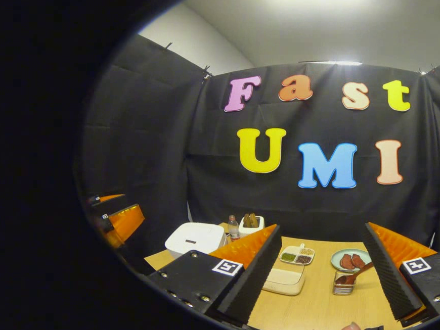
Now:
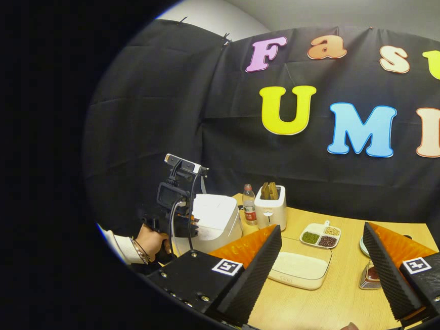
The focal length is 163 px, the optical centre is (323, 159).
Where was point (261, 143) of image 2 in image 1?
[241, 178]
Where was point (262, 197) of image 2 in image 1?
[244, 225]
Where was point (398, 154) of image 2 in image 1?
[360, 184]
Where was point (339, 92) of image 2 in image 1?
[306, 133]
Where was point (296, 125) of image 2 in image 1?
[270, 164]
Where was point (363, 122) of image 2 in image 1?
[327, 159]
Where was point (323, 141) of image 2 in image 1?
[294, 177]
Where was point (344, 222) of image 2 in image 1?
[317, 244]
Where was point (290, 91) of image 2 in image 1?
[263, 133]
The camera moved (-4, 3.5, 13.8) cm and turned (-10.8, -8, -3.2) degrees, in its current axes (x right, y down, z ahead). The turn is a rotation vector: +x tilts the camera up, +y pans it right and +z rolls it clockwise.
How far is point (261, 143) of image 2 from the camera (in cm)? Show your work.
In image 1: (241, 178)
Lens distortion: too large to triangulate
Depth ≈ 86.1 cm
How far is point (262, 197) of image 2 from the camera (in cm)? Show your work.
In image 1: (244, 225)
Lens distortion: too large to triangulate
Depth ≈ 61.0 cm
